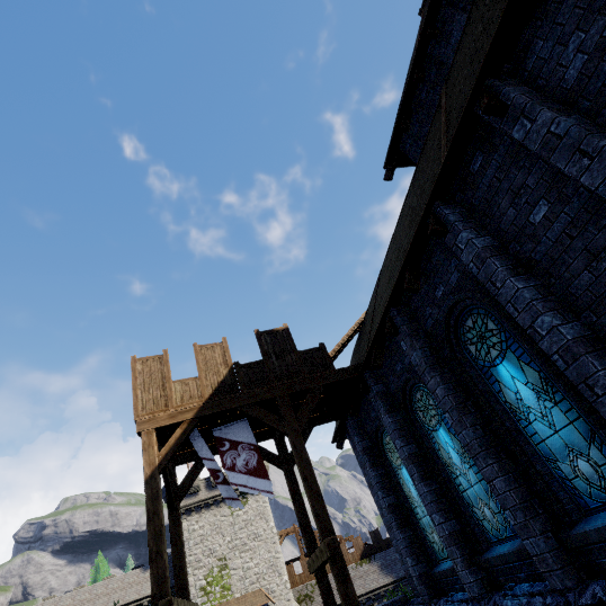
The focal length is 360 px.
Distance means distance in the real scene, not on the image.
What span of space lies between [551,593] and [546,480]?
6.41ft

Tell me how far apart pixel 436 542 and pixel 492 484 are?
15.2ft

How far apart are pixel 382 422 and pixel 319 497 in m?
3.59

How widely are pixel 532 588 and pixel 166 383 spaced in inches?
381

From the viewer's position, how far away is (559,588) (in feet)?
19.4

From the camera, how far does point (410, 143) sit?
12713 mm

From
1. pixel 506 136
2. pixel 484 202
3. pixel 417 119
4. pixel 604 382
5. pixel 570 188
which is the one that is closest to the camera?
pixel 604 382

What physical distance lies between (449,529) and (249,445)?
5.53m

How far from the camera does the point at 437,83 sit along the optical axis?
36.3ft

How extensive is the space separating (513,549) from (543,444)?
2460 millimetres

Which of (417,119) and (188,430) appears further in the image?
(417,119)

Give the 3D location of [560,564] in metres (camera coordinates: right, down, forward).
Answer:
(4.07, 4.17, 5.63)

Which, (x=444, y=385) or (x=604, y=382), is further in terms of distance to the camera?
(x=444, y=385)

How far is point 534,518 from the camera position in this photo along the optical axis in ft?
19.9

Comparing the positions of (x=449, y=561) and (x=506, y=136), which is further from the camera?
(x=449, y=561)

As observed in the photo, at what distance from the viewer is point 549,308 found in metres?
5.22

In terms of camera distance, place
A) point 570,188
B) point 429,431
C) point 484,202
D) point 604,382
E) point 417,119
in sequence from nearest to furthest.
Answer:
point 604,382 < point 570,188 < point 484,202 < point 429,431 < point 417,119

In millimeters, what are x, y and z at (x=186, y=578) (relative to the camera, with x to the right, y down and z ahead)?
(-3305, 7776, 9683)

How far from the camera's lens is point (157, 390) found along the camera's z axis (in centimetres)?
1038

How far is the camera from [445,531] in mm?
8451

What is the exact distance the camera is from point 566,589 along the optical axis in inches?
228

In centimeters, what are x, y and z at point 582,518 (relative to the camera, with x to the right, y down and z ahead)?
(434, 337, 557)

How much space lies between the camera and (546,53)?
16.4 feet
